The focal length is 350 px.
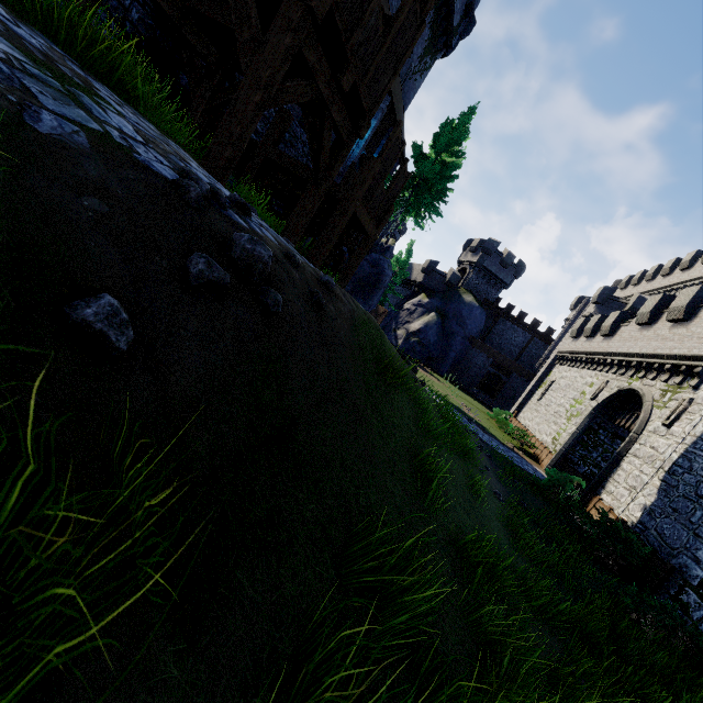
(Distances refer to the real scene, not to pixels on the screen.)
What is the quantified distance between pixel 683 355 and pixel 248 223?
66.5 ft

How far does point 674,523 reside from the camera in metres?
11.7

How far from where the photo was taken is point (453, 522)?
474 centimetres

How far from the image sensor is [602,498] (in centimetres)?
1563

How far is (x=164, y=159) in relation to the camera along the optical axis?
256cm

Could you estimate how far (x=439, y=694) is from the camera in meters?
2.16

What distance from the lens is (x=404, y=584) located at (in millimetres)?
2186

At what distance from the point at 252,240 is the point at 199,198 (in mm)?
443

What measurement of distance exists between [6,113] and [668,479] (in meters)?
18.5

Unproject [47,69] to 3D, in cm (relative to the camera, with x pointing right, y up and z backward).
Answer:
(-191, 177, -221)

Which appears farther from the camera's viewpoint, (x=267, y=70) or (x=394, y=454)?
(x=267, y=70)

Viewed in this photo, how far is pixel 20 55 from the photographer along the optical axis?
6.69ft

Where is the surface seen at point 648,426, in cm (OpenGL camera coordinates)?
(1335, -338, -1580)

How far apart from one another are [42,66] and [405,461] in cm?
445

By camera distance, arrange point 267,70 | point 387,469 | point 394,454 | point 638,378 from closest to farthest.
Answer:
1. point 387,469
2. point 394,454
3. point 267,70
4. point 638,378

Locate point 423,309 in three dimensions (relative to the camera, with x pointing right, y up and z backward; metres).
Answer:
(8.75, 5.14, -42.75)

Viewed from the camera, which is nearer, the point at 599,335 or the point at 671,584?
the point at 671,584

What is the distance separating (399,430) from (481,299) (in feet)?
150

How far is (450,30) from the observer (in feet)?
95.0

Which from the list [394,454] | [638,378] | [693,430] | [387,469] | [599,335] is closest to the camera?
[387,469]

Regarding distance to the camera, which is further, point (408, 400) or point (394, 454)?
point (408, 400)

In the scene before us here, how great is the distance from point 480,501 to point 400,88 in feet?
93.0

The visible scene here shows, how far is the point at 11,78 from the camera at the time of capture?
67.8 inches
